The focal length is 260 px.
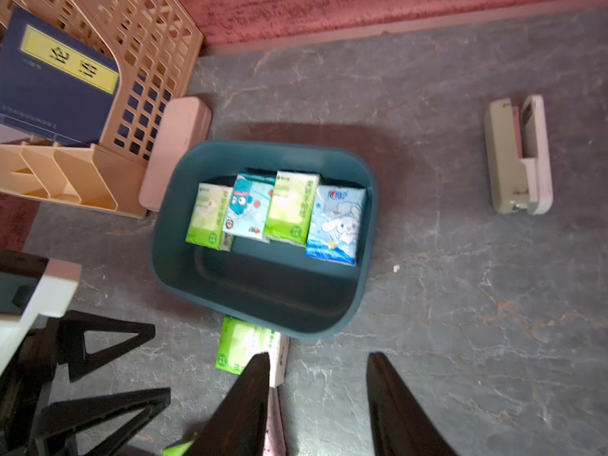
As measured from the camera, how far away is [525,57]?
259mm

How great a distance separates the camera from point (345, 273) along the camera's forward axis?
0.27m

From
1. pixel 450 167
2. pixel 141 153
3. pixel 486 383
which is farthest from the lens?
pixel 141 153

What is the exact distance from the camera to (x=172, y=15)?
39.5 cm

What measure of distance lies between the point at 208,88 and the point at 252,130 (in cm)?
12.5

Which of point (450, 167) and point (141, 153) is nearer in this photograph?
point (450, 167)

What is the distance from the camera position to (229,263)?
327 mm

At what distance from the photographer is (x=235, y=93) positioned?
0.40m

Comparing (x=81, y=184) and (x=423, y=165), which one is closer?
(x=423, y=165)

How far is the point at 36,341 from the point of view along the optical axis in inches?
8.75

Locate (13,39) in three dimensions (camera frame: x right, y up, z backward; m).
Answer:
(-0.347, 0.210, -0.314)

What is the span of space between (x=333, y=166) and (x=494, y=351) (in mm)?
215

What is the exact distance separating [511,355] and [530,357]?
0.53 inches

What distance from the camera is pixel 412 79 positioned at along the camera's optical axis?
29.9cm

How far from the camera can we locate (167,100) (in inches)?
16.00

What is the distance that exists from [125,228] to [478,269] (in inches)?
18.87

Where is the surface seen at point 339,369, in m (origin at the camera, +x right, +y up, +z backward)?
(0.037, -0.134, -0.261)
